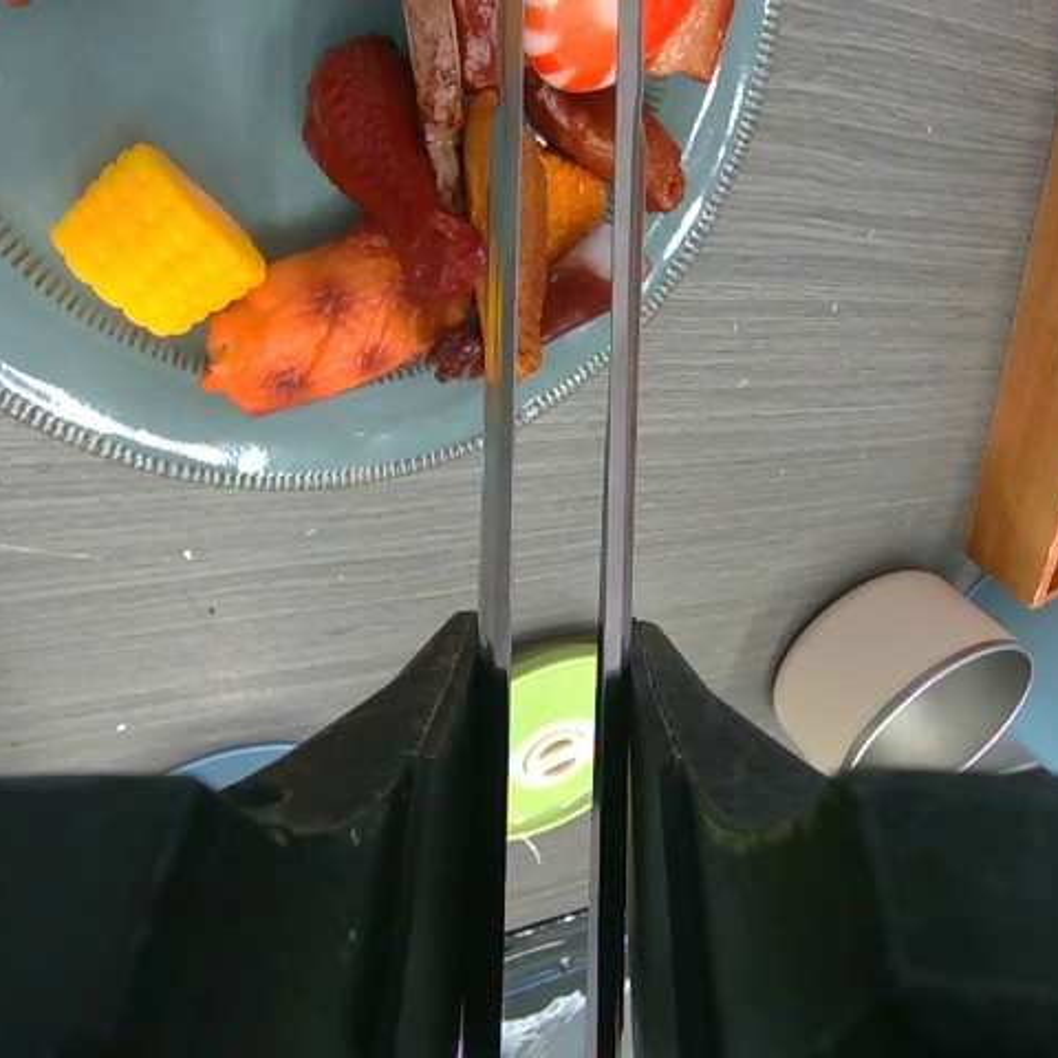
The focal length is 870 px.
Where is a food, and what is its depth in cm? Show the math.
Location: (406, 245)
Endpoints: (334, 50), (443, 303)
Size in the image = √((443 - 334)² + (303 - 50)²) = 275 px
Real size ≈ 5.9 cm
Depth = focal length · real size / size in the image = 870 · 5.9 / 275 = 18.7 cm
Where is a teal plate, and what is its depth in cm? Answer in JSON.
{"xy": [296, 452], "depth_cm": 23.1}
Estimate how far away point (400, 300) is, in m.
0.211
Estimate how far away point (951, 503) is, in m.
0.422
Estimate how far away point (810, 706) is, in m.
0.416
